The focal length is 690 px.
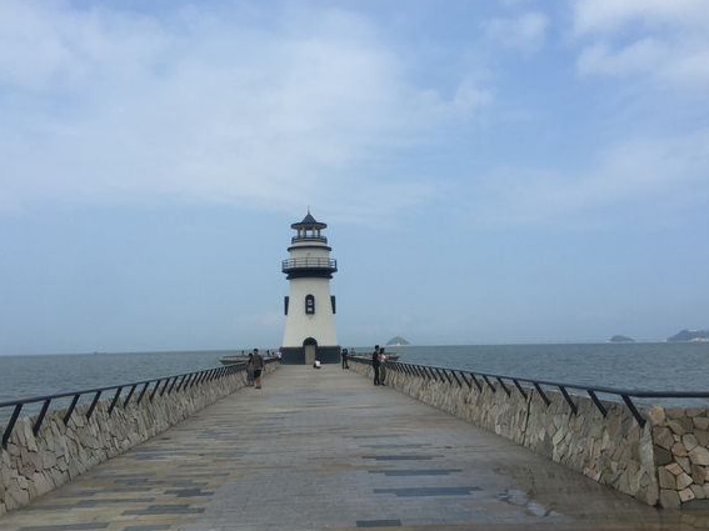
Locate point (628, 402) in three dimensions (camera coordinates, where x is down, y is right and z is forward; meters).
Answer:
(1.57, 3.12, 8.01)

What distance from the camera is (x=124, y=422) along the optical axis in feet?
40.3

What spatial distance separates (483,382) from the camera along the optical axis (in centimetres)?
1619

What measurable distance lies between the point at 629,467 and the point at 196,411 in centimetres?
1341

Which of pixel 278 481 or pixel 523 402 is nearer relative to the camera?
pixel 278 481

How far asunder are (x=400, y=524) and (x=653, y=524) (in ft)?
8.00

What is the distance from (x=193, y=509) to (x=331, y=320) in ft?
150

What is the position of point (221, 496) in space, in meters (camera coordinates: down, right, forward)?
(2.77, -1.58, 8.26)

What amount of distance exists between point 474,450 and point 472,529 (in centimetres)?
484

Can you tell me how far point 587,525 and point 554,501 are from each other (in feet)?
3.24

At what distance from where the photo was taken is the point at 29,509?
305 inches

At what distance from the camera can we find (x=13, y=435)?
26.4ft

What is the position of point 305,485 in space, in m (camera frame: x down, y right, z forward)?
(2.79, -0.62, 8.79)

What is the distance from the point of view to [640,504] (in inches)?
298

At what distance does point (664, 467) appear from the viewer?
24.6 ft

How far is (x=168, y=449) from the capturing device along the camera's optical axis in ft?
40.2

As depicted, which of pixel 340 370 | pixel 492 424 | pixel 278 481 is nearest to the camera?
pixel 278 481

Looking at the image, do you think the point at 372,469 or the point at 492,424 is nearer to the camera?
the point at 372,469

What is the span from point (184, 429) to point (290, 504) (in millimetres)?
8108

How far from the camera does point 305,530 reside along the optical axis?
6690 mm

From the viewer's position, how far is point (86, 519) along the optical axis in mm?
7296

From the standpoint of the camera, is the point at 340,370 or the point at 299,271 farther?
the point at 299,271

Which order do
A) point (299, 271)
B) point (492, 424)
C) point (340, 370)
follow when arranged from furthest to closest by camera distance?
point (299, 271) → point (340, 370) → point (492, 424)
